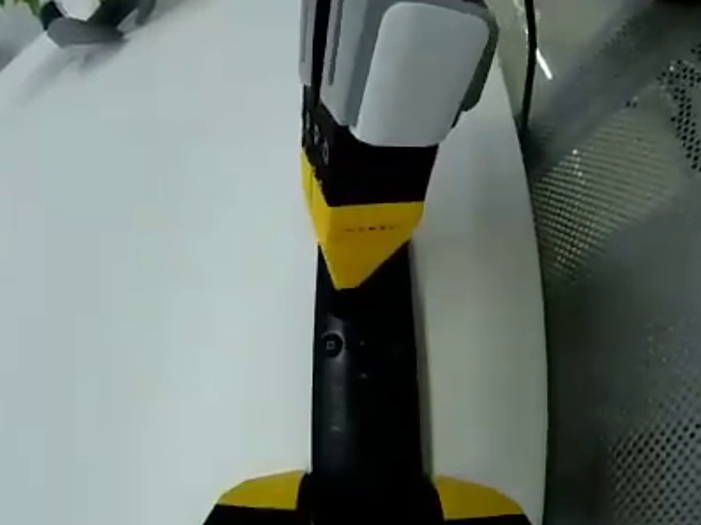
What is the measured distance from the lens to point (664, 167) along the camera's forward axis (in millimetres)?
120

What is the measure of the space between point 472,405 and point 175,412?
123 millimetres

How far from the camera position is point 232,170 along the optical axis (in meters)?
0.20

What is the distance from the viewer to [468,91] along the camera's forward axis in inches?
2.79

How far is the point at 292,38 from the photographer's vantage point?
0.29 m

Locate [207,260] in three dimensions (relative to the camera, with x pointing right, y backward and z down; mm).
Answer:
(-71, -175, -2)

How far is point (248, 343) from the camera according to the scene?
15.2 cm

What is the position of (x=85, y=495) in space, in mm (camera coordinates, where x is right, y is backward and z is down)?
(-128, -117, 106)

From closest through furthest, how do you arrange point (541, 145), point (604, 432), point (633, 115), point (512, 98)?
point (604, 432) → point (633, 115) → point (541, 145) → point (512, 98)

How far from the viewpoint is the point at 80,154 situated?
0.24 metres

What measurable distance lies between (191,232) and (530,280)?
0.559 feet

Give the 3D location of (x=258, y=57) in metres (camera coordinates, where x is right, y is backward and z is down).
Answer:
(-0.079, -0.276, -0.174)

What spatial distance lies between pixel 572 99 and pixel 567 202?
0.07m

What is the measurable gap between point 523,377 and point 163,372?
156 mm

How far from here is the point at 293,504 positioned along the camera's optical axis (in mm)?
82

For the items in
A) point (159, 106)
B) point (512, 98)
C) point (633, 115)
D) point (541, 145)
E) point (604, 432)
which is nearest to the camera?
point (604, 432)

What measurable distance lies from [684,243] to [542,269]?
0.247ft

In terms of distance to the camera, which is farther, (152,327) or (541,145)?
(541,145)

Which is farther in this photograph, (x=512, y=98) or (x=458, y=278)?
(x=512, y=98)

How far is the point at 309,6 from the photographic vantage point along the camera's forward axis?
96mm

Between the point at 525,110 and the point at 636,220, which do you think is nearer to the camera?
the point at 636,220

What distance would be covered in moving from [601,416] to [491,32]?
0.474 feet

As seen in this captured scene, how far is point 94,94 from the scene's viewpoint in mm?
292
